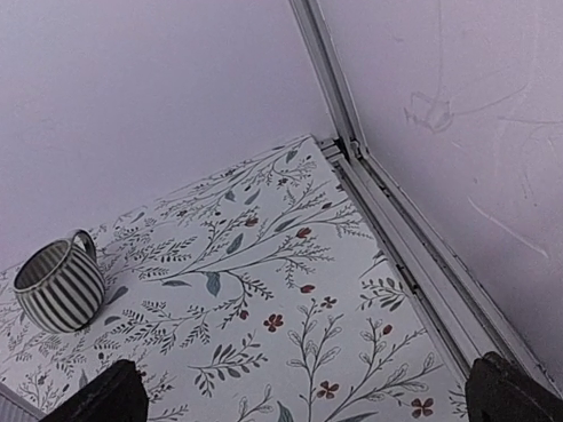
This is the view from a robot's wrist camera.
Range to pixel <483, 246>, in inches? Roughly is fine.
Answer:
approx. 10 inches
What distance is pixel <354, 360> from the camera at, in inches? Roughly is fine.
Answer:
approx. 10 inches
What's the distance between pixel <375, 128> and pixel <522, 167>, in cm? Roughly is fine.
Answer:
approx. 28 centimeters
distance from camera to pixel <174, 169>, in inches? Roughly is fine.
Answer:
approx. 22 inches
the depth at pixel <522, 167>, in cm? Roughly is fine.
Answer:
approx. 17 centimeters
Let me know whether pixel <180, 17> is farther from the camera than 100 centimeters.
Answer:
nope
